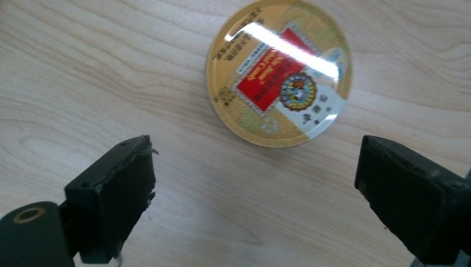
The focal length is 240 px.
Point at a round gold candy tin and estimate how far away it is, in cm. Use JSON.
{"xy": [279, 65], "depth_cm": 11.2}
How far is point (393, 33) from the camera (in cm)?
13.6
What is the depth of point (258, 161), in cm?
14.4
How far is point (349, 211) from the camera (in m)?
0.153
